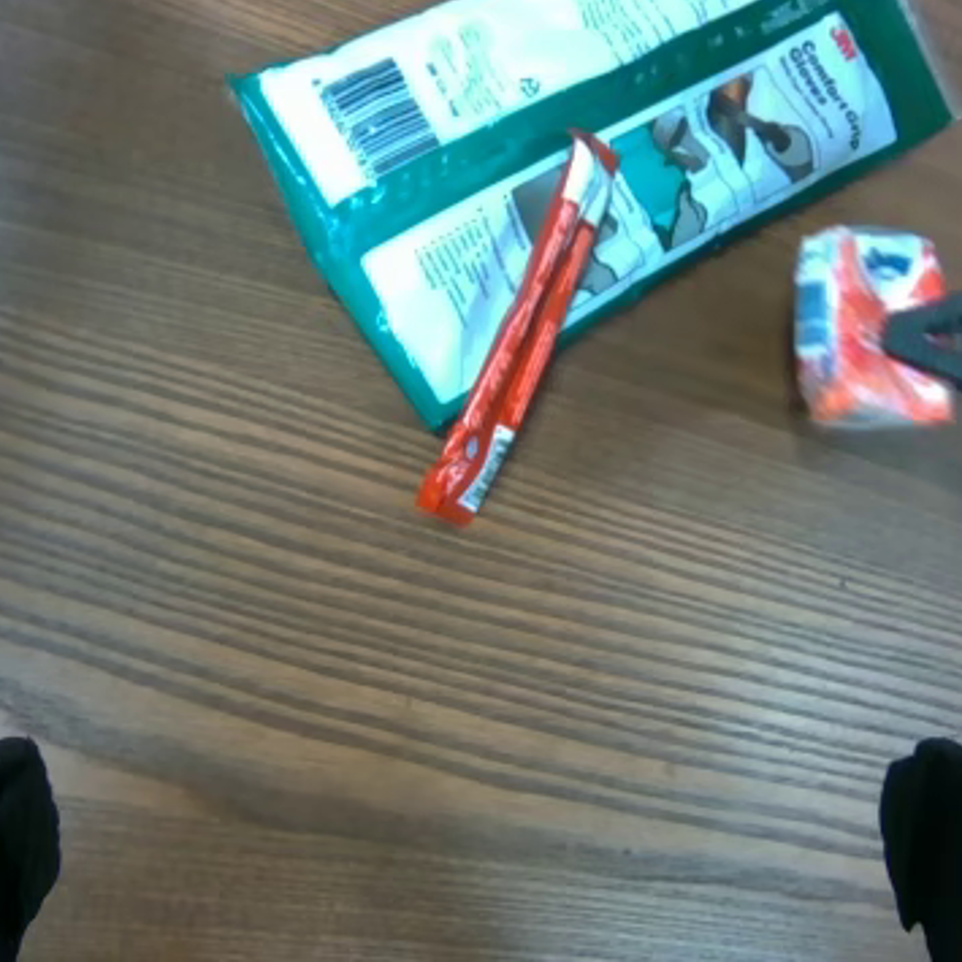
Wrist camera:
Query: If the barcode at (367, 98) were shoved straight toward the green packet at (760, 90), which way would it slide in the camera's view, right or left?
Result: Right.
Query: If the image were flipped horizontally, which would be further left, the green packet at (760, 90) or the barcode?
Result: The green packet.
